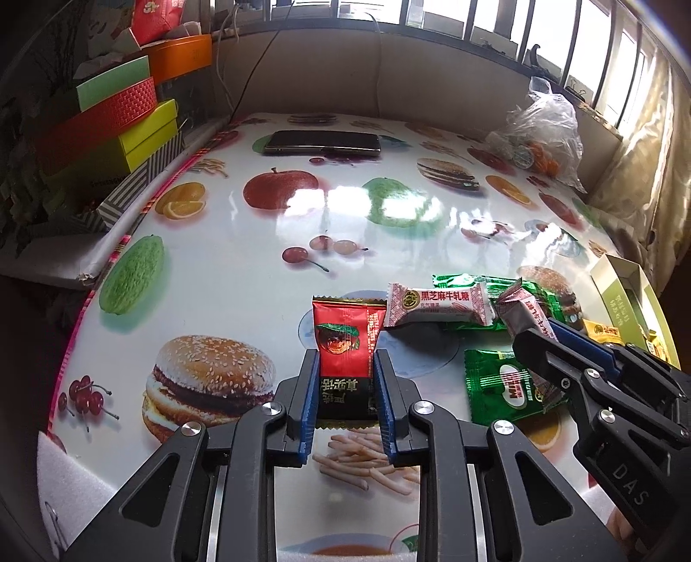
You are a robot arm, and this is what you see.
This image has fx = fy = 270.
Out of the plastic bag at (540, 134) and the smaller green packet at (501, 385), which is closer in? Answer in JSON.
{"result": "smaller green packet"}
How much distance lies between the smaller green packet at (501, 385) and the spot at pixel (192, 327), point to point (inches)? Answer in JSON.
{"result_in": 8.4}
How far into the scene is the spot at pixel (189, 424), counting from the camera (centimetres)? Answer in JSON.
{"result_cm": 6.5}
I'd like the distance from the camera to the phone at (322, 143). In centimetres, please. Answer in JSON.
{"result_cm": 33.0}
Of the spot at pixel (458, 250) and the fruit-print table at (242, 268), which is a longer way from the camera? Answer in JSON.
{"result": "spot at pixel (458, 250)"}
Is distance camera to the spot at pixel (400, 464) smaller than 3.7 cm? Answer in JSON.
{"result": false}
